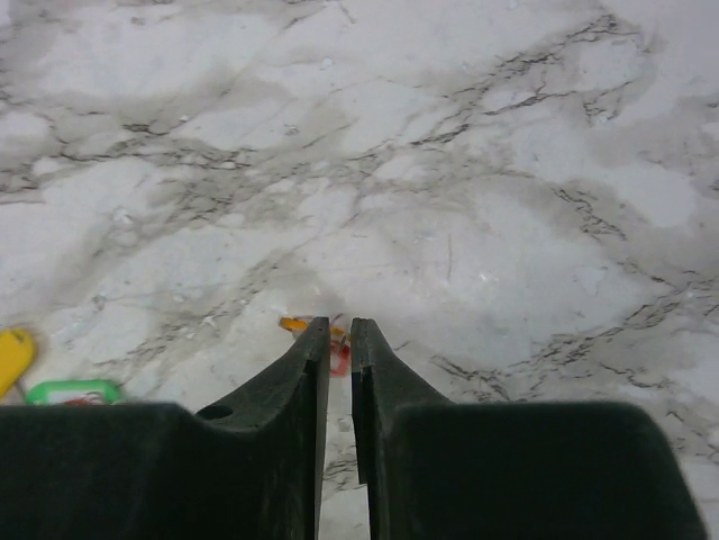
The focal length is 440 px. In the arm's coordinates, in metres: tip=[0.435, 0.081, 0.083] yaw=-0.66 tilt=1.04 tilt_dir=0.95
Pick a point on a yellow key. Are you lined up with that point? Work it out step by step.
Yellow key: pixel (18, 348)
Going straight down, the gripper lands at: (354, 330)
Gap right in the picture ≈ -0.162 m
Gap up in the picture ≈ -0.007 m
Picture right, in the arm's axes = (cos(yaw), sin(yaw)) = (cos(-0.66), sin(-0.66)) = (0.790, -0.613)
Picture up, in the arm's axes = (-sin(yaw), cos(yaw)) = (0.613, 0.790)
Move = gap right · picture right + gap up · picture up = -0.162 · (0.790, -0.613) + (-0.007) · (0.613, 0.790) = (-0.132, 0.094) m
Goal = tip + move = (0.435, 0.081) + (-0.132, 0.094) = (0.303, 0.175) m
Distance to move = √((-0.132)² + 0.094²) = 0.162 m
Lined up (within 0.02 m)? 0.162 ≥ 0.02, so no
